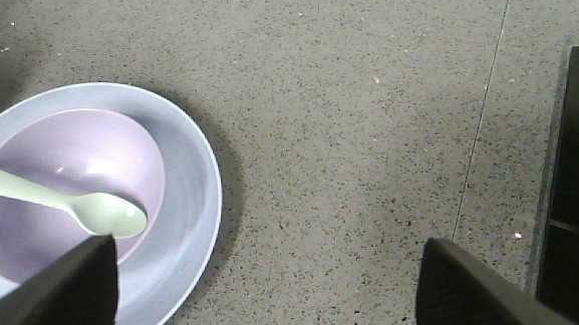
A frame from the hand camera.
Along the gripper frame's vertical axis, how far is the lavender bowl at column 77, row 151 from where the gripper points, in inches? down by 3.0
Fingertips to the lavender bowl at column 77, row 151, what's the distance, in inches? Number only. 12.9
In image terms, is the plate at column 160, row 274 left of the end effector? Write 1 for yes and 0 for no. 1
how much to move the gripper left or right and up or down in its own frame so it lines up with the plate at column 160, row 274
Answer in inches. left by 3.3, then down by 5.8
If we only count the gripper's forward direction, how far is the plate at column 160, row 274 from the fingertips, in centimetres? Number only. 21.1
